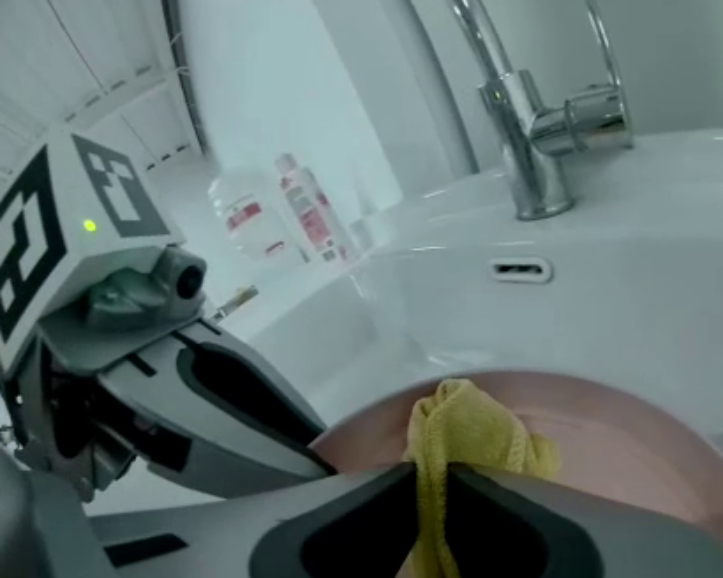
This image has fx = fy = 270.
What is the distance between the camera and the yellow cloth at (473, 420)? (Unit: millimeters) about 98 millimeters
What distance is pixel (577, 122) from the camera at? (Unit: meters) about 0.123 meters
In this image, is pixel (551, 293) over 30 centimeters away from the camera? nope
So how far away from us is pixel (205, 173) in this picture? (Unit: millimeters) about 2245 millimeters
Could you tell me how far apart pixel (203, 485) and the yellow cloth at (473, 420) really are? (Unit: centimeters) about 11.3 centimeters
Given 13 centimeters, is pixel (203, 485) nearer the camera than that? yep
